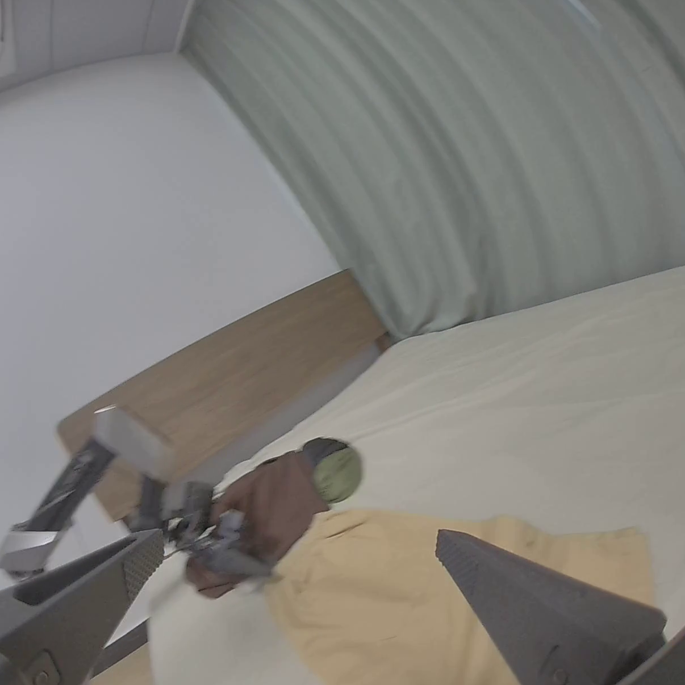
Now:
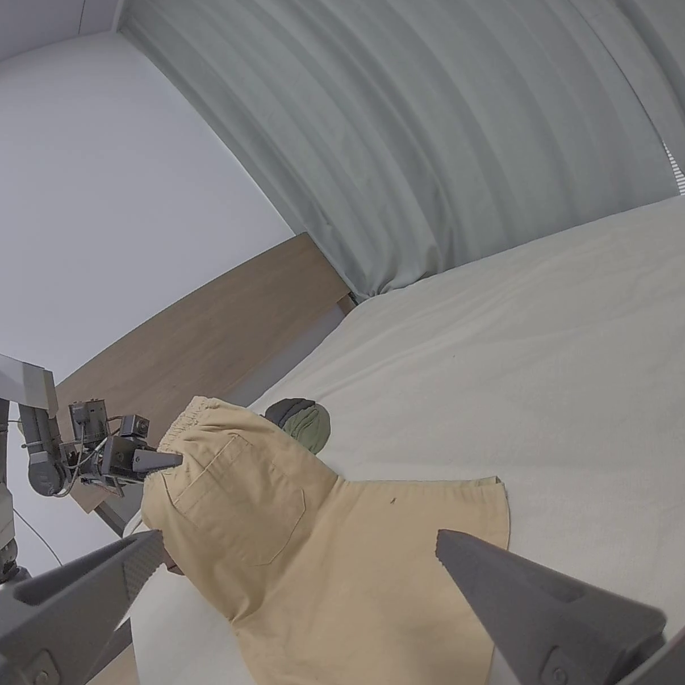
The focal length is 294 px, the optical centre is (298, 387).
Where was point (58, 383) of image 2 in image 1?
[99, 395]
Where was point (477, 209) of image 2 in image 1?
[519, 261]
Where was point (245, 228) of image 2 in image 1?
[291, 261]
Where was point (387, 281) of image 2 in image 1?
[425, 323]
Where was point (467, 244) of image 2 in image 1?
[508, 294]
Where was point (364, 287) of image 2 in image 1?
[402, 327]
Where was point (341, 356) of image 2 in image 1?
[376, 398]
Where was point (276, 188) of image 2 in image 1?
[323, 223]
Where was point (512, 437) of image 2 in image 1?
[536, 504]
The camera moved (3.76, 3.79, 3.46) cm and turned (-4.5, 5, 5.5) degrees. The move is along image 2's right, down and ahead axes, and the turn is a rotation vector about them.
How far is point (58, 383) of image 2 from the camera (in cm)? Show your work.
Match in image 1: (99, 395)
Lens distortion: too large to triangulate
Depth by eye ≈ 82.8 cm
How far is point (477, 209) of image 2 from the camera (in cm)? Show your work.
Match in image 1: (519, 261)
Lens distortion: too large to triangulate
Depth by eye ≈ 86.9 cm
